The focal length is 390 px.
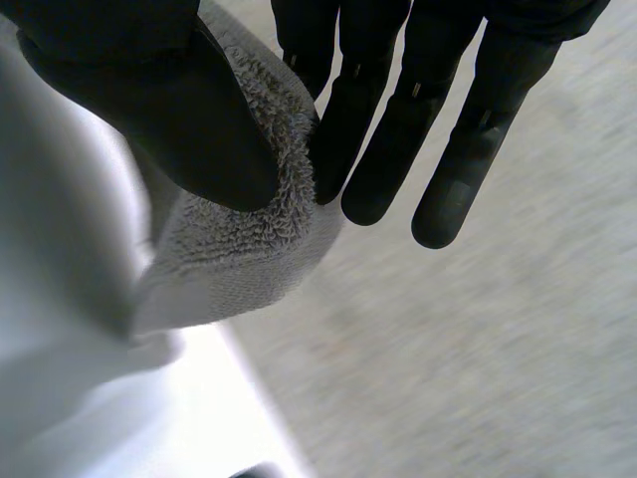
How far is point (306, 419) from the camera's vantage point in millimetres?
556

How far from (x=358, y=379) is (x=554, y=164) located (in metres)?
0.40

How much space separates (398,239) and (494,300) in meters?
0.15

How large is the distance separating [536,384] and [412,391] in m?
0.16

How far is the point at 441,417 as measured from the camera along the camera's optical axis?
1.742 feet

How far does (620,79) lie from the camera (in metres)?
0.52

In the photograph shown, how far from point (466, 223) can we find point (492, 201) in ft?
0.15

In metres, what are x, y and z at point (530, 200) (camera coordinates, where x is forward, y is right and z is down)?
(0.527, 0.290, -0.047)

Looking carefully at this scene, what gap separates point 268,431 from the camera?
0.52 metres

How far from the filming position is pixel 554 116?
0.53m

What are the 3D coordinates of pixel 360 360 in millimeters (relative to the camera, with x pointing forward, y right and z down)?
(549, 64, 175)

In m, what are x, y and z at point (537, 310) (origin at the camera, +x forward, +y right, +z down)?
(0.519, 0.297, 0.099)

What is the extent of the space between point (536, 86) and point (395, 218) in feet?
0.86

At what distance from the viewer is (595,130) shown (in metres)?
0.52

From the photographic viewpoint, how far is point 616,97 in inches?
20.36

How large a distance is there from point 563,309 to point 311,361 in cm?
34.8

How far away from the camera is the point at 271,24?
0.59m

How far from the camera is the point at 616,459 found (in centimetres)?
49.9
